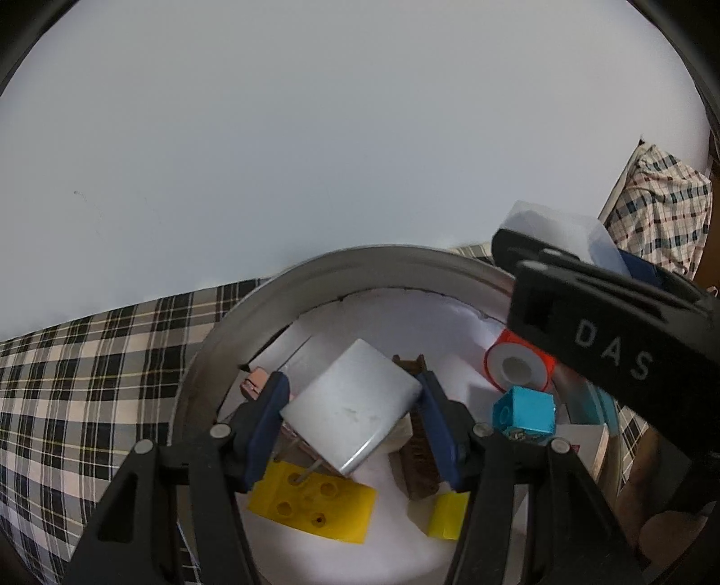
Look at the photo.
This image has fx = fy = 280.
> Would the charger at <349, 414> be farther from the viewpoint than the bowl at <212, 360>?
no
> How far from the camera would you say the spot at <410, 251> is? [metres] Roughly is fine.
0.21 metres
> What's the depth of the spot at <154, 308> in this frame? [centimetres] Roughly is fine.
23 centimetres
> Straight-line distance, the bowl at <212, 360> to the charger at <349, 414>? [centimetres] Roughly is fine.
9 centimetres
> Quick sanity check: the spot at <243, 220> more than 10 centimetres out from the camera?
yes
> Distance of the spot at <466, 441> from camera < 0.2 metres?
yes
